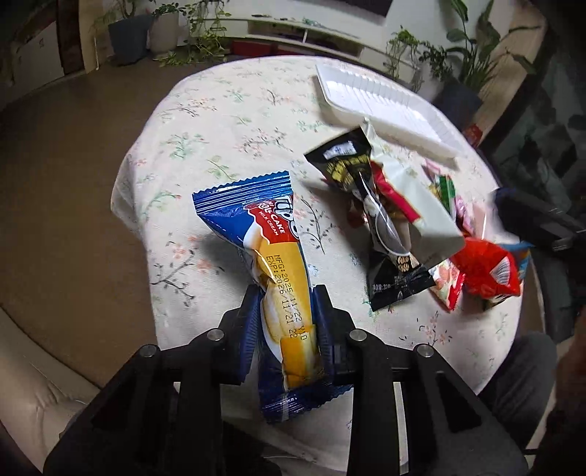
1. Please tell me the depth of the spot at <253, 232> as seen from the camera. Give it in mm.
About 119 mm.
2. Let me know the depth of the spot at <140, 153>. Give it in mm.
About 205 mm.
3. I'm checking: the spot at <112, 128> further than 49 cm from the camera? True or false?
True.
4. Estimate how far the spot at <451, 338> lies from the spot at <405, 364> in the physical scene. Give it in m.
About 0.164 m.
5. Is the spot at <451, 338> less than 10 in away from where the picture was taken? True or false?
True.
